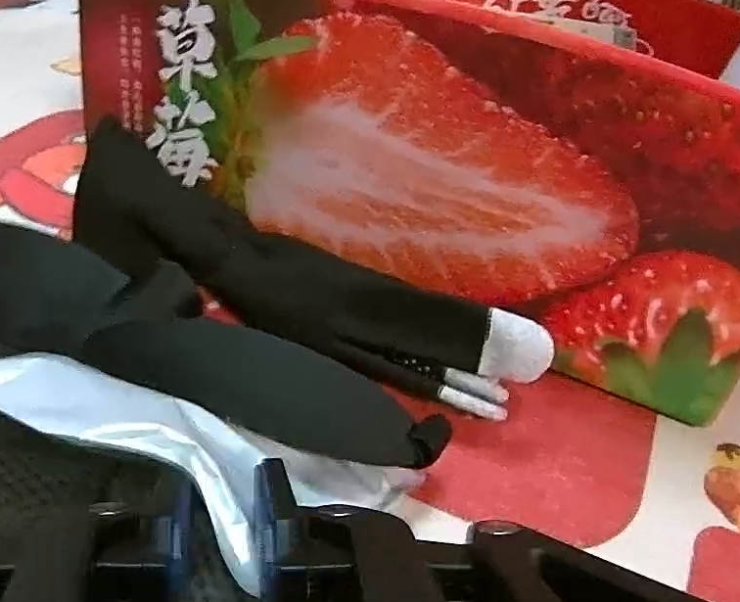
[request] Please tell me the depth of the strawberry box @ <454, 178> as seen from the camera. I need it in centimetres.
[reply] It's about 26.8 cm away.
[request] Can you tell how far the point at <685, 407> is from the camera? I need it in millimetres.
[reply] Depth: 279 mm.
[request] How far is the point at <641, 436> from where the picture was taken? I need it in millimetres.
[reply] That's 276 mm.
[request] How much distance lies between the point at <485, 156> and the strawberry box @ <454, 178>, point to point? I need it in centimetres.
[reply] My estimate is 1.6 cm.
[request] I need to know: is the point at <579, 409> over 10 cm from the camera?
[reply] Yes.
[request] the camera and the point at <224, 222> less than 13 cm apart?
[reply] No.
